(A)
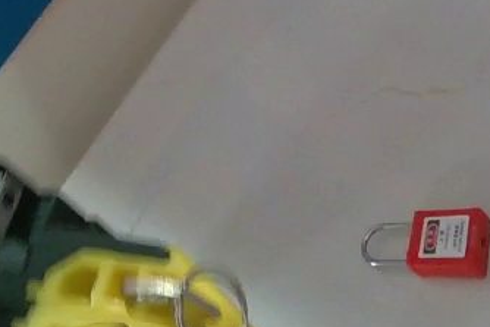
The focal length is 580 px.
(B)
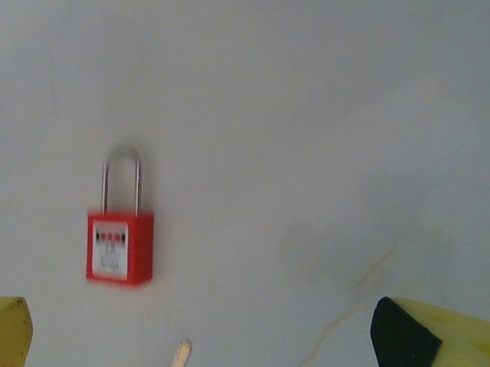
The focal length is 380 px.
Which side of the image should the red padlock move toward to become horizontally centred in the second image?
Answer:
right
